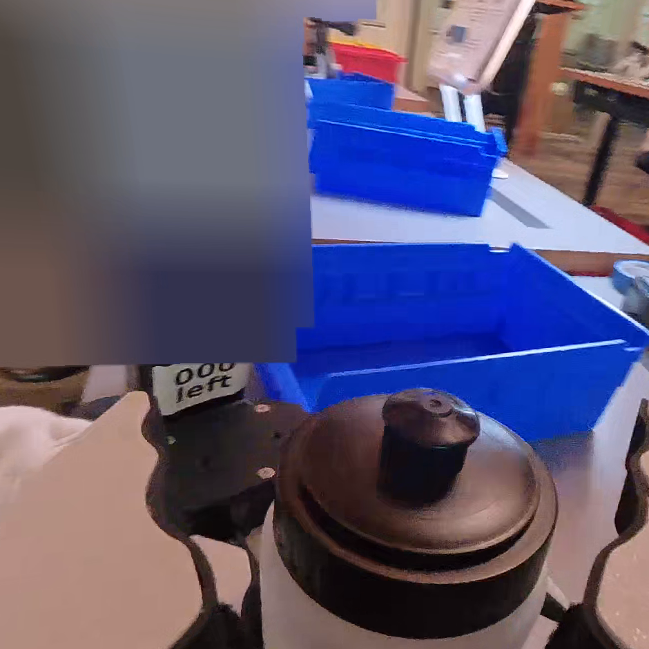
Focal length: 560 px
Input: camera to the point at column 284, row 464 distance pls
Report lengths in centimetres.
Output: About 12.5 centimetres.
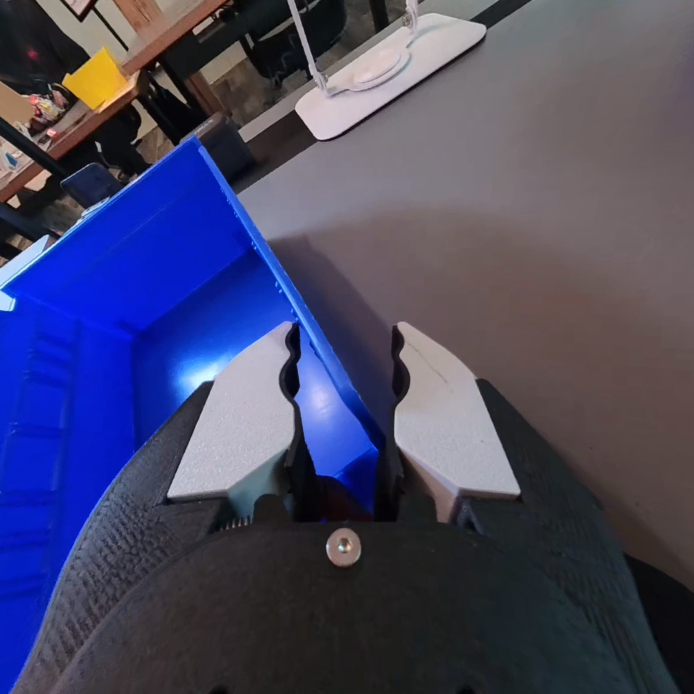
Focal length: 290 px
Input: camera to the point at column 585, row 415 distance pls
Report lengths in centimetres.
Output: About 14.2 centimetres.
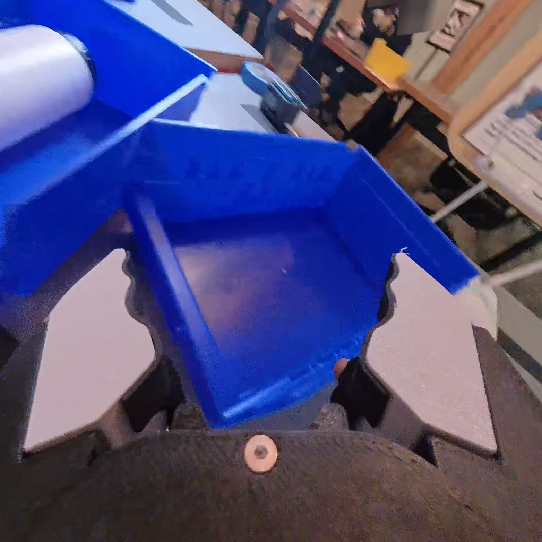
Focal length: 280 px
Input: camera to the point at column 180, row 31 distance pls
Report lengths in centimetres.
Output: About 49.7 centimetres.
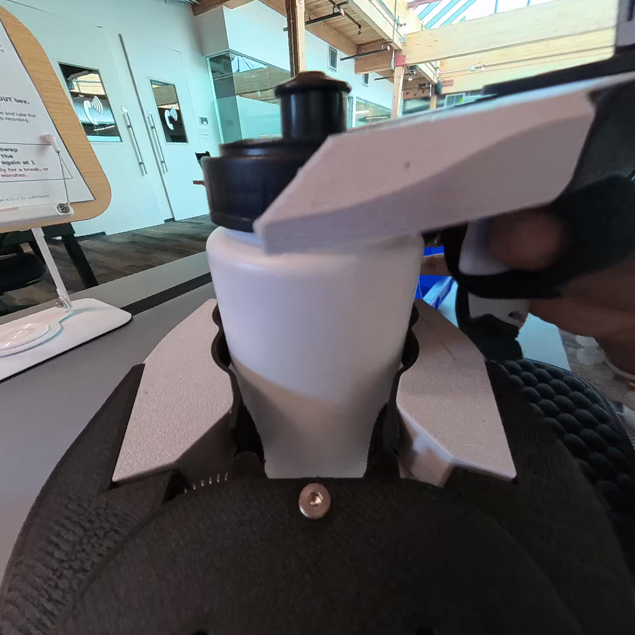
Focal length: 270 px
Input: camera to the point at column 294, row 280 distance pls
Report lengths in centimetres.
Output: About 6.3 centimetres.
